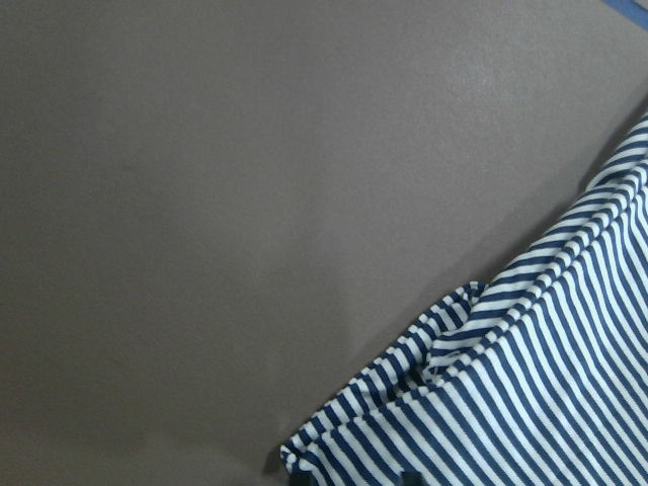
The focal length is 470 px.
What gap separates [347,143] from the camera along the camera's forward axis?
0.183 meters

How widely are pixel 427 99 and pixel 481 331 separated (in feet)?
0.311

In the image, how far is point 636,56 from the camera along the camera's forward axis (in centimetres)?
22.2

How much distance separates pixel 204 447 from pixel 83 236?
0.083 metres

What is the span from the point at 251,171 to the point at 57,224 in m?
0.067

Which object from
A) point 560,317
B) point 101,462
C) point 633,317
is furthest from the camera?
point 633,317

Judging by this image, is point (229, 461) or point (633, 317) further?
point (633, 317)

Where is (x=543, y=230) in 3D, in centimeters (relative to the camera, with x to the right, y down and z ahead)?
(9.4, -0.7, 20.3)

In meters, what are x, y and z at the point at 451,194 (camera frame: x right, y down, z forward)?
(0.052, -0.021, 0.193)

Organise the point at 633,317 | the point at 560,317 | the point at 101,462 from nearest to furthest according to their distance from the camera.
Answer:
the point at 101,462 → the point at 560,317 → the point at 633,317

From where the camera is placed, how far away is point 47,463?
15.1cm

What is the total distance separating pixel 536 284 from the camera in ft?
0.560

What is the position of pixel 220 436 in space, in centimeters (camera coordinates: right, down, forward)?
(-3.7, 6.7, 16.5)

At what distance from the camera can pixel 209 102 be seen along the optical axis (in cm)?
17.1

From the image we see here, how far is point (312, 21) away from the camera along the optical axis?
18.2 cm

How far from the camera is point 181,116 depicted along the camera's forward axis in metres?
0.168

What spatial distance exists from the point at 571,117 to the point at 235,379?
0.182 m

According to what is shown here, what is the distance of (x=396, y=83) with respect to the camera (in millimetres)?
190

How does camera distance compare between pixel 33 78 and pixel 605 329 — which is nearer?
pixel 33 78

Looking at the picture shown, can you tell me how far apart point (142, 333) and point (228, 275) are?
3.5 centimetres

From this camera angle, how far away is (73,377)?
155 millimetres

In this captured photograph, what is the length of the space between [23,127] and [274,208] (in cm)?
8.7

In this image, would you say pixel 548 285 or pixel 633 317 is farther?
pixel 633 317
